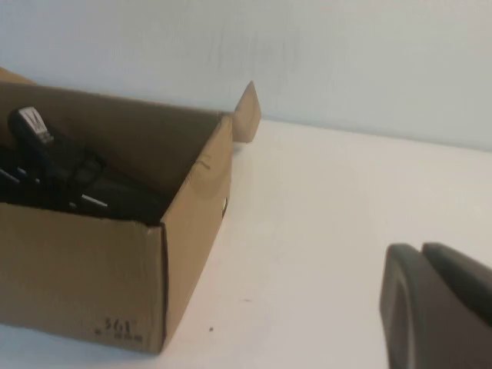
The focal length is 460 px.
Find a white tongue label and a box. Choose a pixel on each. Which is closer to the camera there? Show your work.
White tongue label: at (29, 113), depth ≈ 44.4 cm
Box: at (101, 280), depth ≈ 31.6 cm
Depths: 31.6 < 44.4
Closer: box
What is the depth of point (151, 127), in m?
0.485
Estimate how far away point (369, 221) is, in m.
0.539
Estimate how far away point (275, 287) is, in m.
0.427
